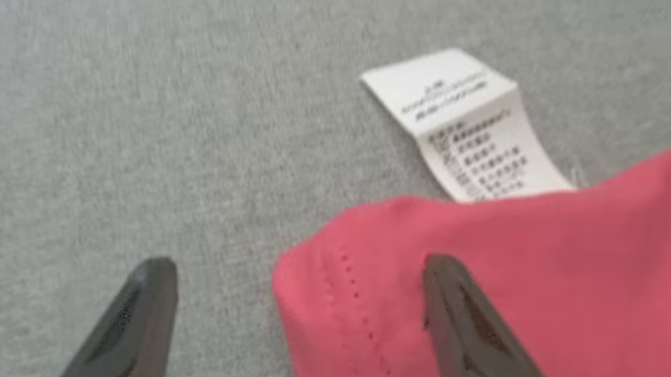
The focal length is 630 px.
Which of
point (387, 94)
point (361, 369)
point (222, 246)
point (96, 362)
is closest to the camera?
point (96, 362)

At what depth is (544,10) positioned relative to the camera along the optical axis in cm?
17.8

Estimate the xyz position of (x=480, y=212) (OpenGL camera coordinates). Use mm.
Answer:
(30, -5, -130)

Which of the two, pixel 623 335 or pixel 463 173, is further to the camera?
pixel 463 173

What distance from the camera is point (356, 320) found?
0.117m

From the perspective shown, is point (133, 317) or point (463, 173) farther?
point (463, 173)

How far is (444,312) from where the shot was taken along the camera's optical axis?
96 millimetres

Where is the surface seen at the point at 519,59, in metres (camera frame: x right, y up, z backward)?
(0.047, 0.033, -0.166)

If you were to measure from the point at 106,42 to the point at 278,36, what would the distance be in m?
0.050

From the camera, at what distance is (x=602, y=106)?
0.508ft

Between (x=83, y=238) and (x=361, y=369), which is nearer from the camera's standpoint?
(x=361, y=369)

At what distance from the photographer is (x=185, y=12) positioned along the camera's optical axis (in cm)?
18.6

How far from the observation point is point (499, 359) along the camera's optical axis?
0.084 metres

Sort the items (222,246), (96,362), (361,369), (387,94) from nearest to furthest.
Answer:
1. (96,362)
2. (361,369)
3. (222,246)
4. (387,94)

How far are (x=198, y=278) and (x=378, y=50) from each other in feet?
0.260

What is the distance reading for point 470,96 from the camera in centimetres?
14.9

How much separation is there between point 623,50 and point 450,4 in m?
0.047

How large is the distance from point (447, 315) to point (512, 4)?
11.5 cm

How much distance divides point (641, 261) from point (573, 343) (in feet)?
0.079

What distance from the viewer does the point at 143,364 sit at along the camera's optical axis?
0.264ft

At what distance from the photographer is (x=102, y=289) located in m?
0.131

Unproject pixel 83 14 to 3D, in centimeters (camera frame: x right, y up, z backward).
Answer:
(-7.6, 5.3, -18.9)

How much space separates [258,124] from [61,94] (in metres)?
0.056
